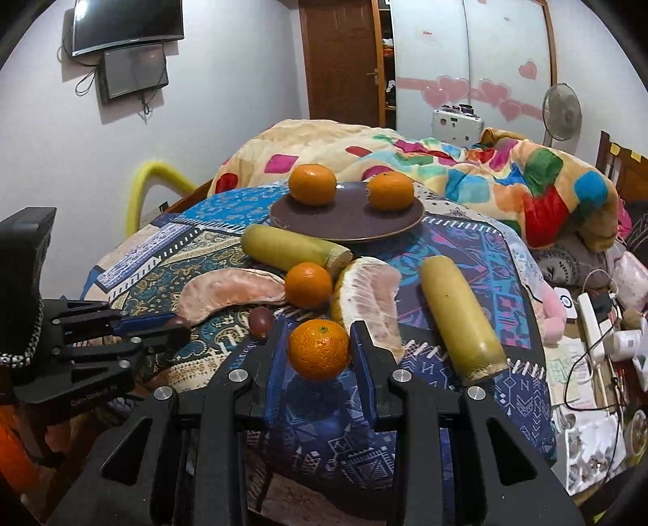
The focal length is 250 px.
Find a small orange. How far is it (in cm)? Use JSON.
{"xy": [318, 346], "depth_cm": 10.8}
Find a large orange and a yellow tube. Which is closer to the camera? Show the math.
Large orange: at (309, 283), depth ≈ 18.1 cm
Yellow tube: at (154, 168), depth ≈ 105.3 cm
Depths: 18.1 < 105.3
Answer: large orange
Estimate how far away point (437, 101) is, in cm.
148.0
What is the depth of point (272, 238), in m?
0.230
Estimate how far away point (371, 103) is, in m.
2.136
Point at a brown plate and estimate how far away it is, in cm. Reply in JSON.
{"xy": [347, 219], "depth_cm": 30.8}
